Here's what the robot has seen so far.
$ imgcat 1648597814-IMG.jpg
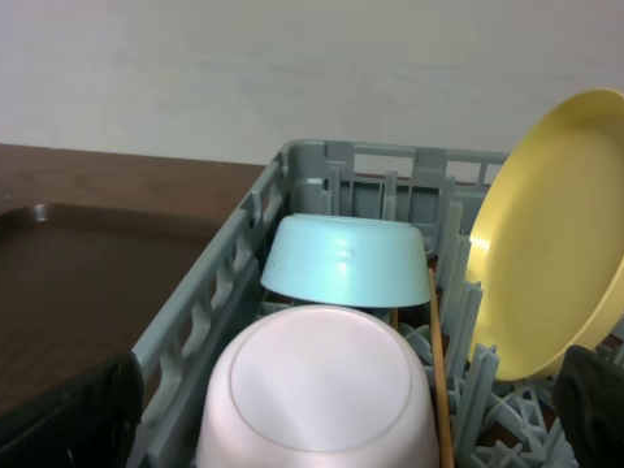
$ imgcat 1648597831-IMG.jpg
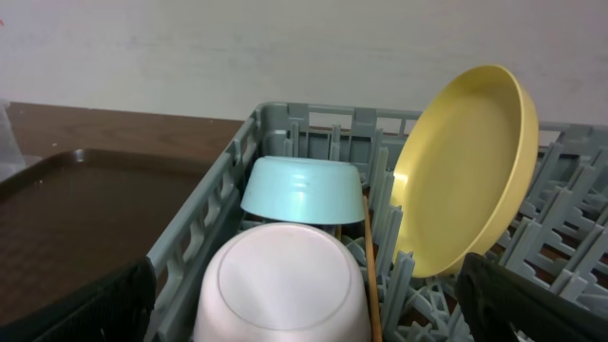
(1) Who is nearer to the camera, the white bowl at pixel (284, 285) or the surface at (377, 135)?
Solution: the white bowl at pixel (284, 285)
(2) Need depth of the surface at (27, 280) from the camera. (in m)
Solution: 0.284 meters
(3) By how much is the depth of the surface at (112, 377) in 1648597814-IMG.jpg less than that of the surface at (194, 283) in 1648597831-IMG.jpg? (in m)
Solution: 0.145 meters
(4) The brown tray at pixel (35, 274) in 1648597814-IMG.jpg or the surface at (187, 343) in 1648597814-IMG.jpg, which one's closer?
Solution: the surface at (187, 343) in 1648597814-IMG.jpg
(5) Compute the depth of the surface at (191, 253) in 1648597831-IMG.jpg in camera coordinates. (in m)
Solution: 0.238 meters
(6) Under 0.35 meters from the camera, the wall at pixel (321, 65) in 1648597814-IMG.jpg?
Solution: nope
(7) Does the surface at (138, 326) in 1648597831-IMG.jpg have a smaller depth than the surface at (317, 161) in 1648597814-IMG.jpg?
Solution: yep
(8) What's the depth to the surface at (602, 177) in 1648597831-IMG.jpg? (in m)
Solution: 0.409 meters
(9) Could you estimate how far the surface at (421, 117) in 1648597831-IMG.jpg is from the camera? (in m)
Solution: 0.329 meters
